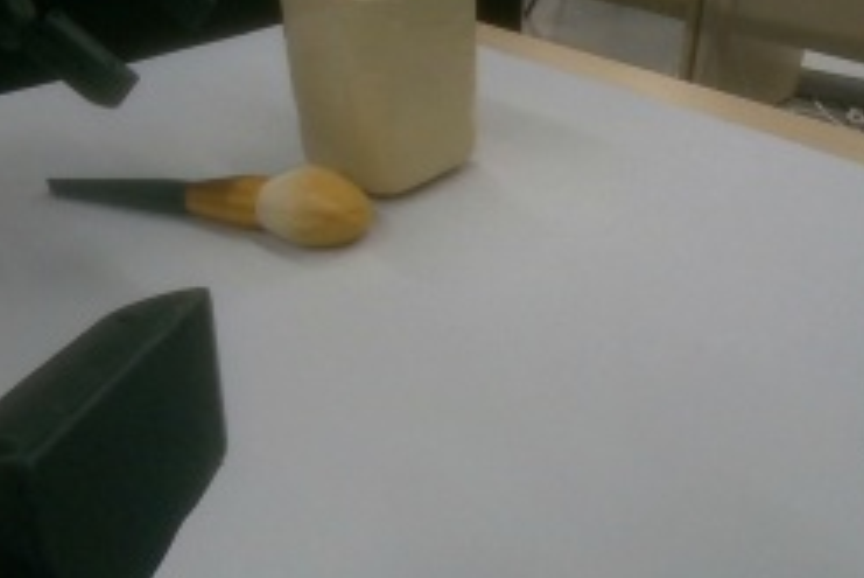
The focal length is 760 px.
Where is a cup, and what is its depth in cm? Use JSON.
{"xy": [379, 1], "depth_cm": 35.1}
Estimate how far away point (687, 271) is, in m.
0.358
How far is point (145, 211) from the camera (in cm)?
40.2
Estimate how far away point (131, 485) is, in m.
0.071
